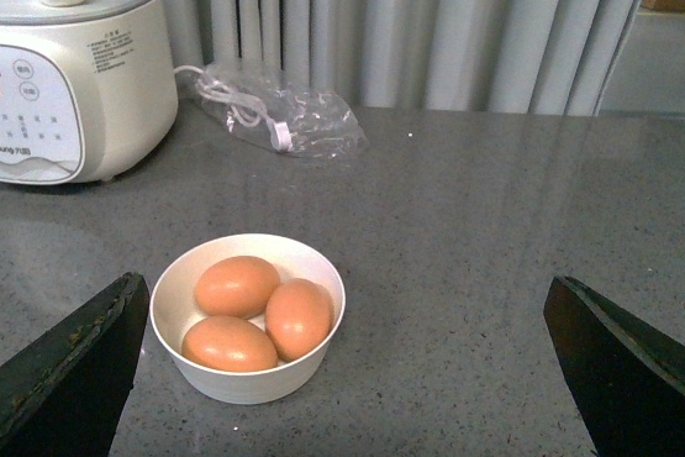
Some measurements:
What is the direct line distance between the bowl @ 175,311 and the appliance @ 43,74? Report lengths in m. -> 0.233
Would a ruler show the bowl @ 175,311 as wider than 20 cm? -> Nope.
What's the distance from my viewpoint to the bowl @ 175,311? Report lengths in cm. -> 32.1
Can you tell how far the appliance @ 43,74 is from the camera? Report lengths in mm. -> 406
